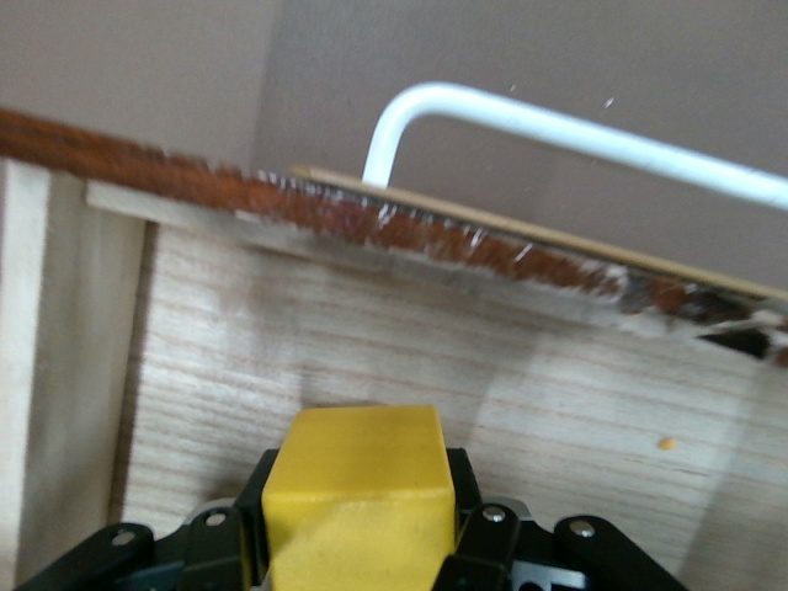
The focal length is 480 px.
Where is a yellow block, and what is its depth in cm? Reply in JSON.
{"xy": [360, 491], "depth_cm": 11.8}
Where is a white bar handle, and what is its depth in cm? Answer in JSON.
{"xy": [445, 99], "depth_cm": 12.8}
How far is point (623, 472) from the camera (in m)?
0.192
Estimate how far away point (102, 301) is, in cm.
14.5
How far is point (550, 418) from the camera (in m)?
0.185
